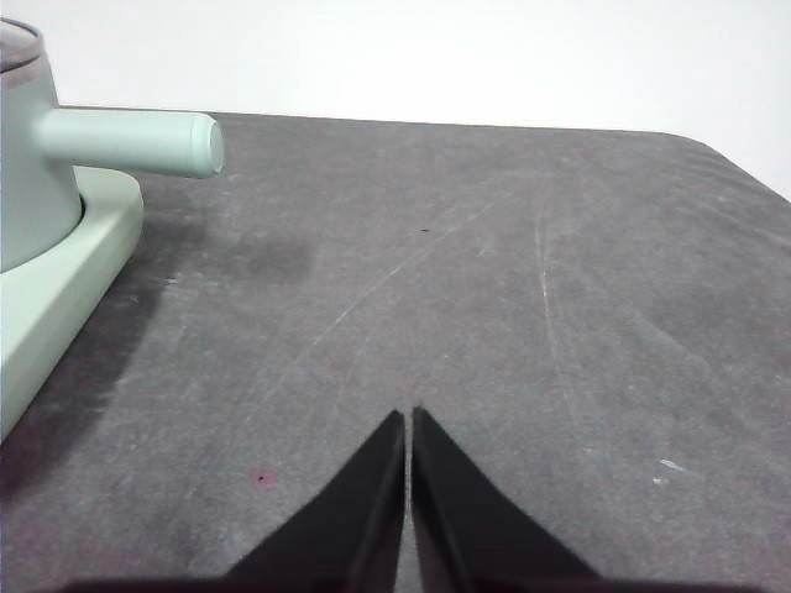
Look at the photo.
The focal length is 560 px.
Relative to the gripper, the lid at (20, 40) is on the left.
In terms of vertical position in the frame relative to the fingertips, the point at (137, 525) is further down.
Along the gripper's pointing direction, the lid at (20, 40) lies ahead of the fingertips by 19.1 centimetres.
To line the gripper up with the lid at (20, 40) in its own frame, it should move 18.7 centimetres to the left and 9.0 centimetres up.
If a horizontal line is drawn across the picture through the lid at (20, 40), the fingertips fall below it.
